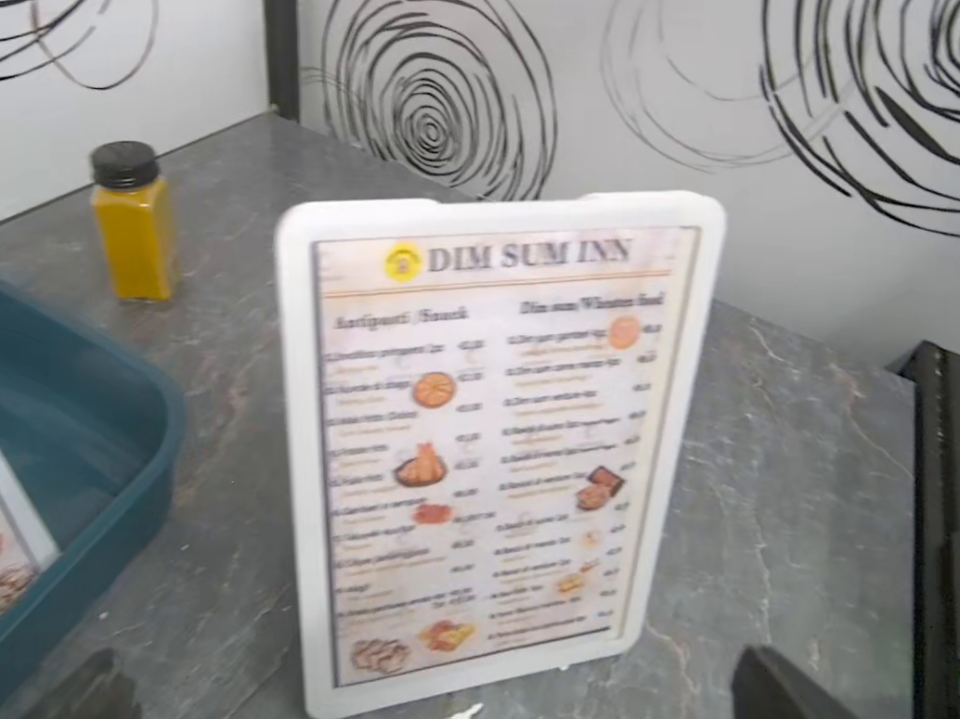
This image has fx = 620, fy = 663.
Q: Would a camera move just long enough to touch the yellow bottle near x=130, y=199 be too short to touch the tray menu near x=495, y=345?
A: No.
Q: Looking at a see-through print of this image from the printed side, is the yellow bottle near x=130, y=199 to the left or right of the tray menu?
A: Left.
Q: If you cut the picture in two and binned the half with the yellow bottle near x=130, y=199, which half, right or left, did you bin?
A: Left.
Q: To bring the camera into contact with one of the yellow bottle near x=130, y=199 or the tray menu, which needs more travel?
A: The yellow bottle.
